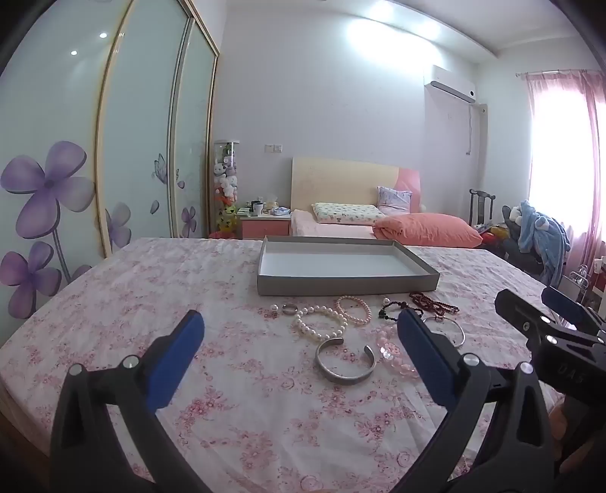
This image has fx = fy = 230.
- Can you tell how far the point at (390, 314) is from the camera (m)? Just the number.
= 0.32
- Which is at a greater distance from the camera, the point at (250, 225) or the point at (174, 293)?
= point at (250, 225)
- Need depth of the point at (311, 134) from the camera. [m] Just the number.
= 2.22
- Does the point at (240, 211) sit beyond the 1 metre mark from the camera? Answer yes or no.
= Yes.
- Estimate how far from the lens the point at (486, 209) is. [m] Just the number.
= 2.23
